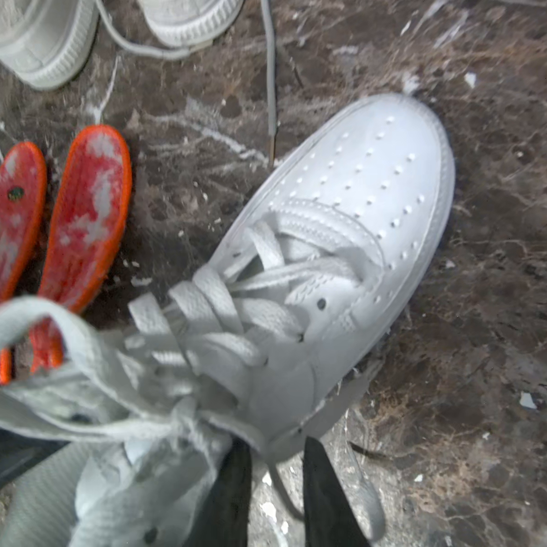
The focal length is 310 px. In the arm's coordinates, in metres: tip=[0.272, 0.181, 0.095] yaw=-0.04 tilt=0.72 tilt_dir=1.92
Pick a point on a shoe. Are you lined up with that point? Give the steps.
Shoe: pixel (234, 363)
Spot straight below the gripper: (272, 456)
Error right in the picture ≈ -0.007 m
Error up in the picture ≈ 0.027 m
Picture right, in the arm's axes = (cos(yaw), sin(yaw)) = (cos(-0.04), sin(-0.04)) = (0.999, -0.040)
Picture up, in the arm's axes = (-sin(yaw), cos(yaw)) = (0.040, 0.999)
Move = error right · picture right + error up · picture up = -0.007 · (0.999, -0.040) + 0.027 · (0.040, 0.999) = (-0.006, 0.027) m
Target = tip + move = (0.272, 0.181) + (-0.006, 0.027) = (0.266, 0.208) m
Distance to move = √((-0.006)² + 0.027²) = 0.028 m
Lined up (within 0.02 m)? 0.028 ≥ 0.02, so no
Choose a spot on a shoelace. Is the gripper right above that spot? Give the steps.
Shoelace: pixel (176, 54)
Spot straight below the gripper: (272, 456)
Error right in the picture ≈ -0.099 m
Error up in the picture ≈ 0.232 m
Picture right, in the arm's axes = (cos(yaw), sin(yaw)) = (cos(-0.04), sin(-0.04)) = (0.999, -0.040)
Picture up, in the arm's axes = (-sin(yaw), cos(yaw)) = (0.040, 0.999)
Move = error right · picture right + error up · picture up = -0.099 · (0.999, -0.040) + 0.232 · (0.040, 0.999) = (-0.090, 0.236) m
Target = tip + move = (0.272, 0.181) + (-0.090, 0.236) = (0.182, 0.417) m
Distance to move = √((-0.090)² + 0.236²) = 0.253 m
Lined up (within 0.02 m)? 0.253 ≥ 0.02, so no
